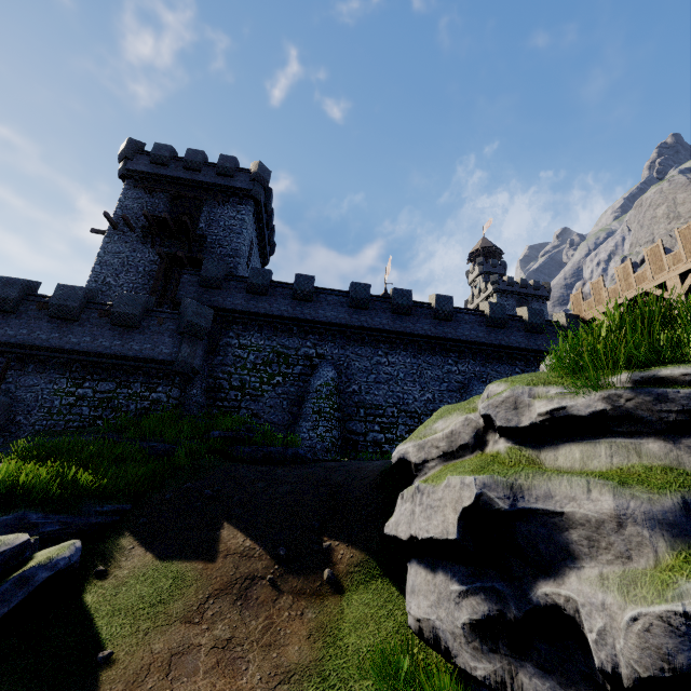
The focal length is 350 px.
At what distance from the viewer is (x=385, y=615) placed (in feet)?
24.2

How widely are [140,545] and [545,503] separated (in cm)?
932

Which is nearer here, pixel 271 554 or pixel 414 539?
pixel 414 539

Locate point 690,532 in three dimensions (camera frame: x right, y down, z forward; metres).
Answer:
(3.48, 1.89, 3.49)

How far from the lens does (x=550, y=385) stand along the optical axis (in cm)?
534

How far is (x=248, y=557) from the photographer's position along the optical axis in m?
8.72

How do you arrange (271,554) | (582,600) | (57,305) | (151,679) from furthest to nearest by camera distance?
(57,305)
(271,554)
(151,679)
(582,600)

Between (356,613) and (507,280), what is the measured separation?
6405cm

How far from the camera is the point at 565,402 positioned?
4.98 meters

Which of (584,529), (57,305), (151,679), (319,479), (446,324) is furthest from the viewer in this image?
(446,324)

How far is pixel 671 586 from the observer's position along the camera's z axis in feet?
10.4

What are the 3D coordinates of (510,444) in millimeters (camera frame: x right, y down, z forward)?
(2649, 1589, 5559)

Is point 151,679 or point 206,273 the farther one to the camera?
point 206,273

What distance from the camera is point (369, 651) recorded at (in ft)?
21.7

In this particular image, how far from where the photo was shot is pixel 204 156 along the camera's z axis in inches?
1105

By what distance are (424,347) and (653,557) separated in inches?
822

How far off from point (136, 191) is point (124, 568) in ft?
91.4

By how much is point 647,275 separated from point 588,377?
22330 mm

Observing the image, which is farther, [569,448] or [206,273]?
[206,273]

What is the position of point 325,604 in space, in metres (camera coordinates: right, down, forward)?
(-0.45, 5.88, 7.86)

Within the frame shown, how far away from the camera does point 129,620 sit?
6617mm

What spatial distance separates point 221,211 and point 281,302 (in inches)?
413

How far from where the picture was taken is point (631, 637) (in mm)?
3191
